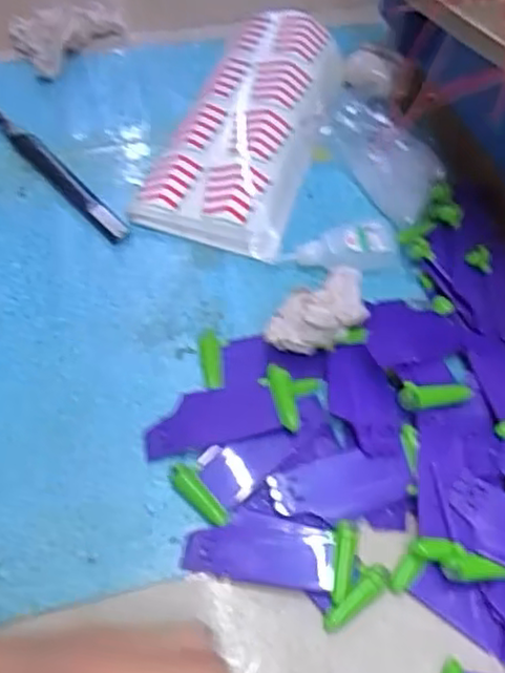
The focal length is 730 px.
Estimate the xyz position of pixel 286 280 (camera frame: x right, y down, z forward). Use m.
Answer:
(0.022, -0.036, 0.486)

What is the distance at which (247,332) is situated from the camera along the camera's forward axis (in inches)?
18.09

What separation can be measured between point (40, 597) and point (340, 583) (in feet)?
0.509

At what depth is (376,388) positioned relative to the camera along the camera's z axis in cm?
42.6

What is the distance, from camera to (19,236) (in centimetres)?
49.8

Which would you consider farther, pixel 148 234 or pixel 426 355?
pixel 148 234

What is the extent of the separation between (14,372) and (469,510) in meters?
0.275

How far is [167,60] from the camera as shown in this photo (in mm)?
596

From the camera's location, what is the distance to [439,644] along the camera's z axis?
1.189 feet

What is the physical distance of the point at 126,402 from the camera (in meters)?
0.436

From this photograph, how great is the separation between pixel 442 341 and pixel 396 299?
0.149 feet

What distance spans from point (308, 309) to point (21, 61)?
31.7cm

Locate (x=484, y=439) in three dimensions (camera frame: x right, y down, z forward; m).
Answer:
(0.128, 0.057, 0.397)

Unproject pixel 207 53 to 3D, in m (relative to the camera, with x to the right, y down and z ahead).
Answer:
(-0.035, -0.224, 0.599)

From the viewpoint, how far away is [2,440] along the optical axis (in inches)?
16.58

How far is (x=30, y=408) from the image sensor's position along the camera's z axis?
1.418 ft

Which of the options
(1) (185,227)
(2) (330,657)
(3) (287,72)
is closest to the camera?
(2) (330,657)

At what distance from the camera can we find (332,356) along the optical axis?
1.453 feet

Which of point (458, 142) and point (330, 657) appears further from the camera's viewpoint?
point (458, 142)

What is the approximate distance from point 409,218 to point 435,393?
14.1 centimetres

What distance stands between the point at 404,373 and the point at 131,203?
0.220 m

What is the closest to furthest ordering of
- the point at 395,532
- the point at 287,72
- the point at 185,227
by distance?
1. the point at 395,532
2. the point at 185,227
3. the point at 287,72

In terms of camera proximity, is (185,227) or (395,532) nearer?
(395,532)
